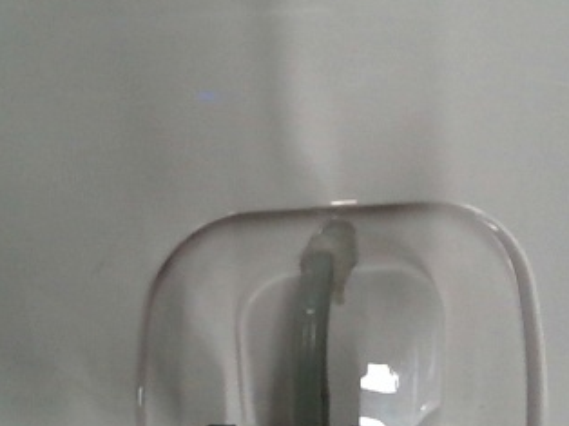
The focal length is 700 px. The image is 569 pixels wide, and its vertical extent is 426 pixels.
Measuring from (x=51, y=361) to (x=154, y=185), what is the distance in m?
0.061

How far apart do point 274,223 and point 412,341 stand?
4.9cm

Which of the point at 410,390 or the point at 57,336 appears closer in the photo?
the point at 410,390

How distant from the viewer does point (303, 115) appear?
20.4 centimetres

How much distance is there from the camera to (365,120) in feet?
0.676

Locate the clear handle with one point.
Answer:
(316, 329)

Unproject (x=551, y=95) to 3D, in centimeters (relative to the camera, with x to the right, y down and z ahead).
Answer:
(8.0, -3.5, 20.5)

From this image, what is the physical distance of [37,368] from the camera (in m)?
0.211

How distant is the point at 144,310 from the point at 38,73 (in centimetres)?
7.0

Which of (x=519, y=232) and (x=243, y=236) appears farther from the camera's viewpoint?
(x=519, y=232)

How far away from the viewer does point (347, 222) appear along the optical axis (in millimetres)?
189

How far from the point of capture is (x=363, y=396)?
18.7cm

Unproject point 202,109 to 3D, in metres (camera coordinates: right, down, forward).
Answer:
(-0.023, -0.029, 0.201)

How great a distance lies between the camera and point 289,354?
0.593ft

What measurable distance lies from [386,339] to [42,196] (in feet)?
0.342

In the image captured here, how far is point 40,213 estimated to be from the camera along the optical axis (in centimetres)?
20.4

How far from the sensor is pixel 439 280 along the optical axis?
7.44 inches
